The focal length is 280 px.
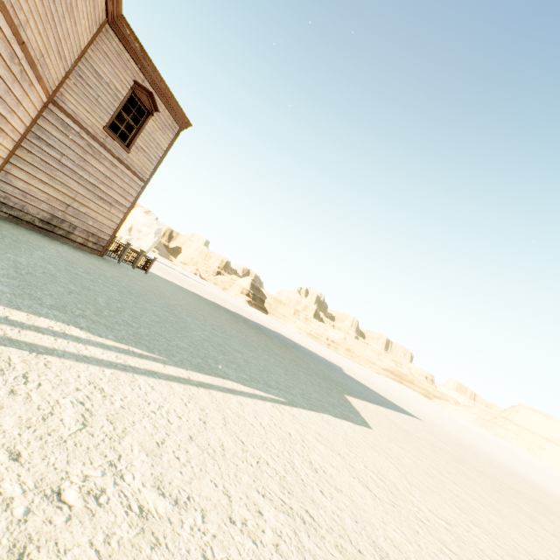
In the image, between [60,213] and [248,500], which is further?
[60,213]

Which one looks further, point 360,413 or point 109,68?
point 109,68

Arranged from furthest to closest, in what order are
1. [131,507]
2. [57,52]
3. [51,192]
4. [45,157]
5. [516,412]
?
[516,412], [51,192], [45,157], [57,52], [131,507]

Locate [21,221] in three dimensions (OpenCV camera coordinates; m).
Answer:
(-8.04, -1.81, 8.70)

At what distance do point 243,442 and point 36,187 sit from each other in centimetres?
1027

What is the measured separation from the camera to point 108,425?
79.9 inches

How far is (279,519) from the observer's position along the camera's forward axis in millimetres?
2014

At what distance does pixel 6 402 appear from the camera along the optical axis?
69.2 inches

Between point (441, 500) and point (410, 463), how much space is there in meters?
1.23

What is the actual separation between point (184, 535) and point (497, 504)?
745cm

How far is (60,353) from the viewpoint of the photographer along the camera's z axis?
8.68 feet

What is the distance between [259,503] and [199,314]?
8.73 metres

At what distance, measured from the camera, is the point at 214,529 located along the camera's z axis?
5.39ft

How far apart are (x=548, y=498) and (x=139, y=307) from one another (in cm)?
1699

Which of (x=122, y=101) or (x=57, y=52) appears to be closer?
(x=57, y=52)

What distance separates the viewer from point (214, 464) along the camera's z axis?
2242 millimetres

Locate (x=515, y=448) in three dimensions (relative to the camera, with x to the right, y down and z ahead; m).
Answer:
(41.90, 29.93, 49.75)

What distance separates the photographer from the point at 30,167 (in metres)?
8.30

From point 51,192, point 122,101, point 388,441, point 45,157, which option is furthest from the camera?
point 122,101

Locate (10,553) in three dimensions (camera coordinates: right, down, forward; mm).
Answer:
(-1025, 1041, 1066)

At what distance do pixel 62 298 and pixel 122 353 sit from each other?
5.43 ft

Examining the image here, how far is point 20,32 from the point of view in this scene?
17.9 feet

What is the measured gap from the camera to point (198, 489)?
1.88 metres
